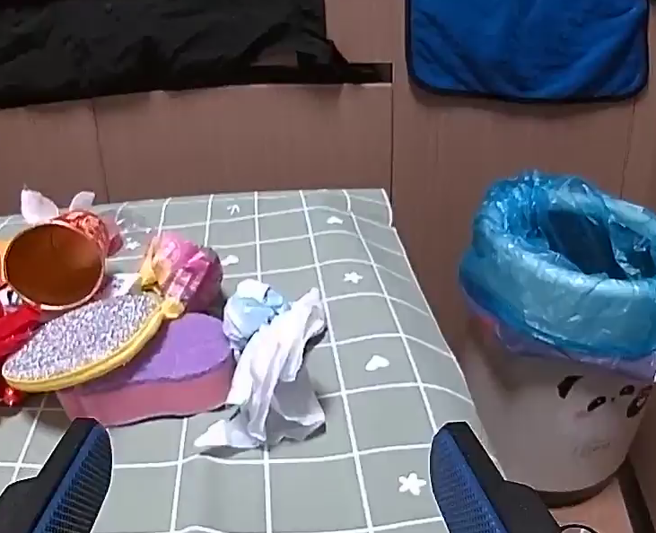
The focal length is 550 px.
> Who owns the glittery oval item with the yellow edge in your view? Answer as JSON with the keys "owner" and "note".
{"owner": null, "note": "I can't tell from the photo who owns it."}
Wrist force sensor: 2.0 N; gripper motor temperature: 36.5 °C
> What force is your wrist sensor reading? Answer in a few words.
It reads 2.0 N.
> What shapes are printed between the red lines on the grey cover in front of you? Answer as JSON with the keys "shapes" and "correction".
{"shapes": ["hearts", "stars"], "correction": "The lines on the grey cover are white, not red."}
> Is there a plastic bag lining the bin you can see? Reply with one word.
Yes
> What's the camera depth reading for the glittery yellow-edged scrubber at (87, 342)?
29.5 centimetres
